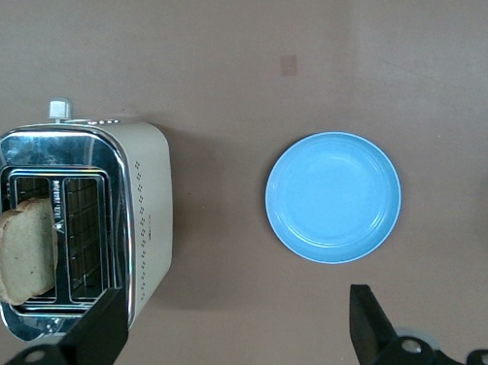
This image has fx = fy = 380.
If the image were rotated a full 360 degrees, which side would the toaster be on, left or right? left
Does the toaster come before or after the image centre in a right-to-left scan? after
